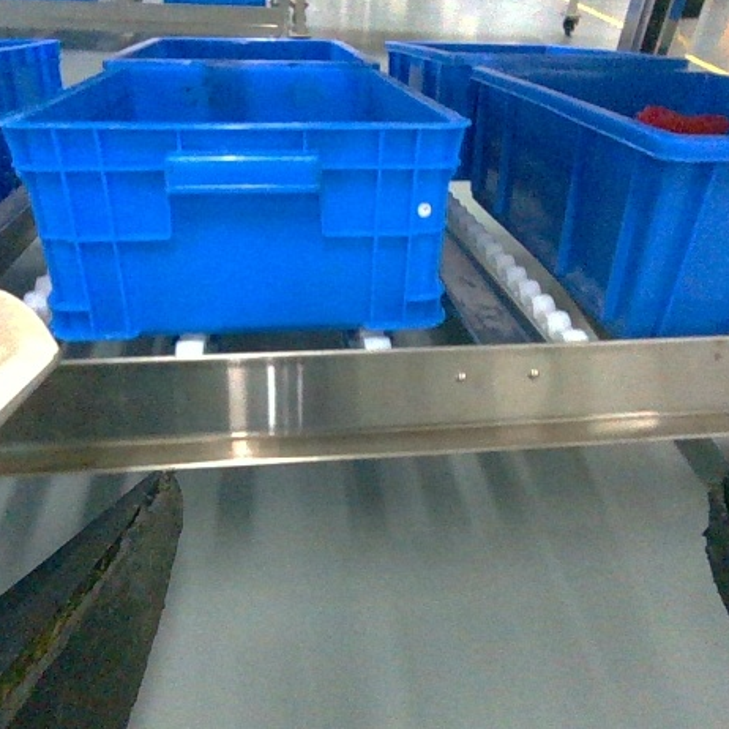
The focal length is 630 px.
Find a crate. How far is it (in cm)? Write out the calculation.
Location: (213, 196)
Endpoints: (33, 203), (446, 189)
Size in the image = √((446 − 33)² + (203 − 189)²) = 413 px
Actual size ≈ 29.0 cm
Depth = focal length × actual size / size in the image = 630 × 29.0 / 413 = 44.2 cm
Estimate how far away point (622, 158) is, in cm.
49.9
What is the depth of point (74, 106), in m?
0.539
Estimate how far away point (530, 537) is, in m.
0.791
